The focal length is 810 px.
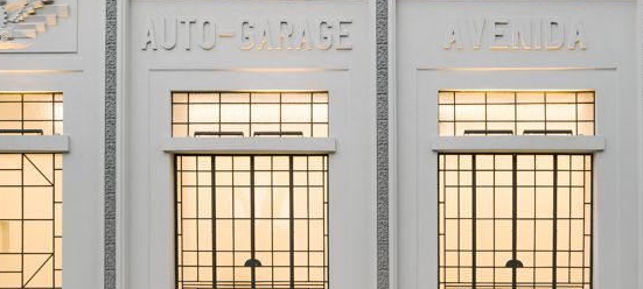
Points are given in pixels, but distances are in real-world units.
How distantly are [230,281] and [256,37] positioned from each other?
13.6 ft

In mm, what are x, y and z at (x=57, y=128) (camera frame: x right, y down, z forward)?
(-4469, -279, 14082)

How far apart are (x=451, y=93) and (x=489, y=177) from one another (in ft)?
5.14

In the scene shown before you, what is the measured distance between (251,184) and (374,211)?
2200mm

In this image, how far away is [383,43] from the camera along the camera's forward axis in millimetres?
13256

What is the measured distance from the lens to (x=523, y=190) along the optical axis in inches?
532

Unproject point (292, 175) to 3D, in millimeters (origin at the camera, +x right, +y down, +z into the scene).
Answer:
(-480, 520, 13790)

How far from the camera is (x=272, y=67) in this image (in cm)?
1360

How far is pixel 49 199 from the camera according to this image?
1404 centimetres

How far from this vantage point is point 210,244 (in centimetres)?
1387

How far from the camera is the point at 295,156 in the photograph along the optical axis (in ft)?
45.2

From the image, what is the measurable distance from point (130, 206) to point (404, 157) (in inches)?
182

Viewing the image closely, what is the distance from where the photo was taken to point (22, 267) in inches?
555

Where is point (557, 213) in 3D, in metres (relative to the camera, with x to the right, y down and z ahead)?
(4.00, 1.18, 13.46)

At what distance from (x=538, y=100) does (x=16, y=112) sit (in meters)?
8.92

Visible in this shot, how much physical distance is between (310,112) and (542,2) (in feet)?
14.3

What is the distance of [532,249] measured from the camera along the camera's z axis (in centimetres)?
1347

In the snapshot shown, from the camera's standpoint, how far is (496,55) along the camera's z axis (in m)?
13.4
